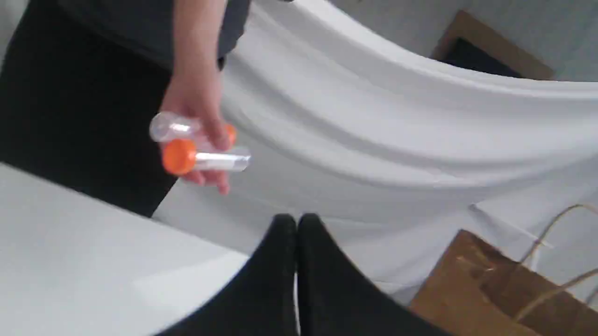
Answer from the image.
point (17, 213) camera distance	549 mm
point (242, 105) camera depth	1040 mm
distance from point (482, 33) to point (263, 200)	1162 mm
